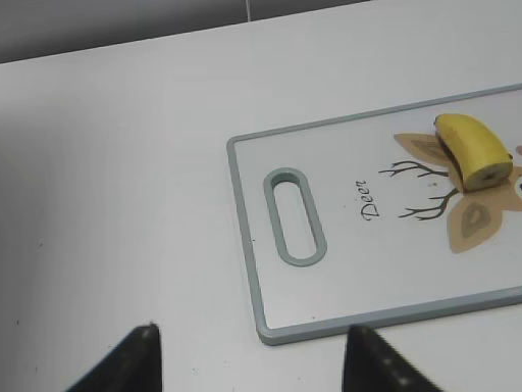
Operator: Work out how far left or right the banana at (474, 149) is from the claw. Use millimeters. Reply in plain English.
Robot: The TCP must translate sideways to align with the banana at (474, 149), by 182 mm right.
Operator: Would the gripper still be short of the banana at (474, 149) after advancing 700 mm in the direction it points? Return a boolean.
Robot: false
